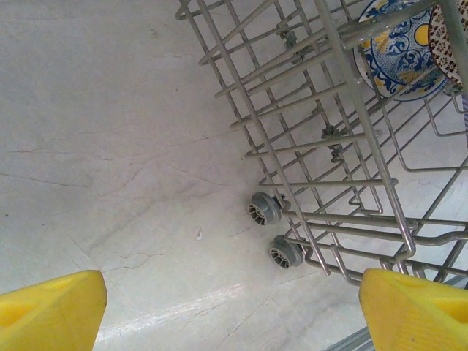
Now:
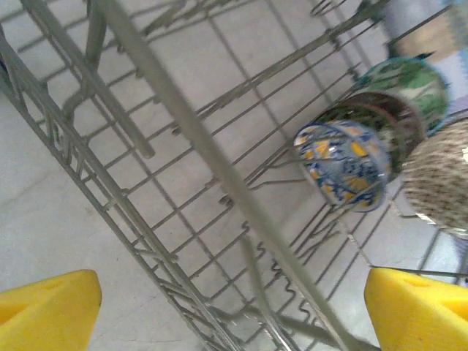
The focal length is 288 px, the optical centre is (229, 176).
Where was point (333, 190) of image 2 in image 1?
[384, 84]
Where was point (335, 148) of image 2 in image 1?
[395, 39]
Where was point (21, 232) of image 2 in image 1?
[90, 30]
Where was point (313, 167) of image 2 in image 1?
[367, 60]
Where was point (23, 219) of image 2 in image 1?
[93, 18]
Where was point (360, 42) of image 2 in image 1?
out of view
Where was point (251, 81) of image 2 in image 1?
out of view
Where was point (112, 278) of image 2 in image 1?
[171, 105]
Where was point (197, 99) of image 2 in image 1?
out of view
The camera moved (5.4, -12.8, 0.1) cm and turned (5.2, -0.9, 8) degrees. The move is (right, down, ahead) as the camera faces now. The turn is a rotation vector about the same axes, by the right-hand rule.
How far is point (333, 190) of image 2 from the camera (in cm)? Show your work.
In image 1: (384, 84)
Lens distortion: small
Corrected for the turn = (384, 84) rotated by (-5.2, 0.9, -8) degrees = (373, 91)
Shift in y = 91 - 190 = -99 px
Pixels from centre = 91 - 176 = -85 px
Depth = (focal length * move down - pixels from centre * move ahead) / shift = (288 * (-12.8) - (-85) * 0.1) / (-99) = (-3686.4 - (-8.5)) / (-99) = -3677.9 / (-99) = 37.2 cm
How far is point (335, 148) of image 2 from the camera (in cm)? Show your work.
In image 1: (395, 39)
Lens distortion: small
Corrected for the turn = (395, 39) rotated by (-5.2, 0.9, -8) degrees = (376, 48)
Shift in y = 48 - 148 = -100 px
Pixels from centre = 48 - 176 = -128 px
Depth = (focal length * move down - pixels from centre * move ahead) / shift = (288 * (-12.8) - (-128) * 0.1) / (-100) = (-3686.4 - (-12.8)) / (-100) = -3673.6 / (-100) = 36.7 cm
